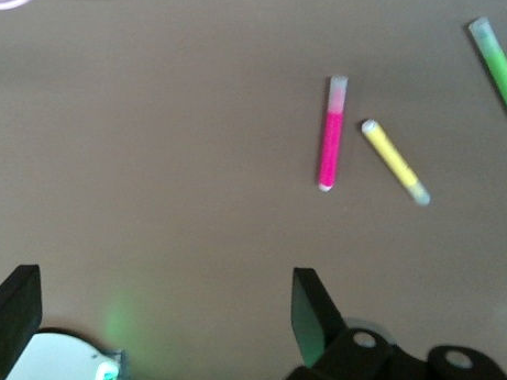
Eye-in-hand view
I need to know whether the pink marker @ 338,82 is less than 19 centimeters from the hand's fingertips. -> no
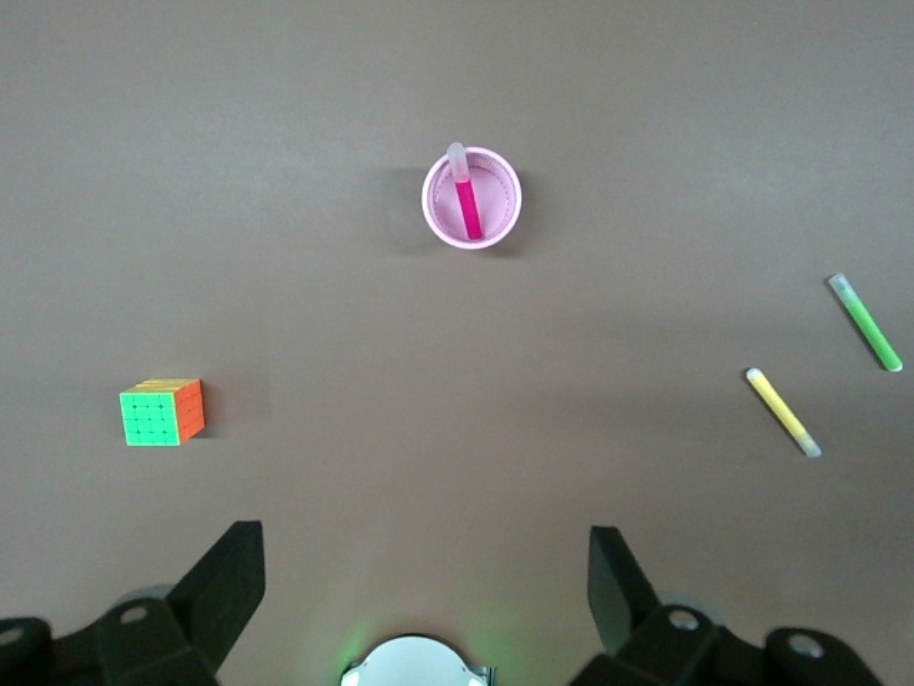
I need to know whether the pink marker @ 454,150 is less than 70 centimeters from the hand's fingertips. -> yes
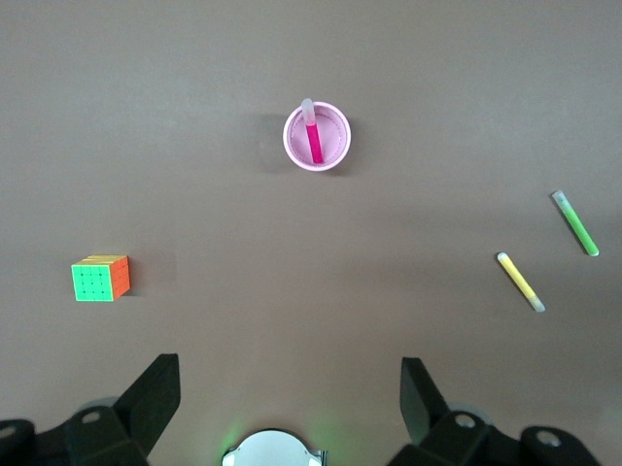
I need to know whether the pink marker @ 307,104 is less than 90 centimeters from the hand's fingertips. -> yes
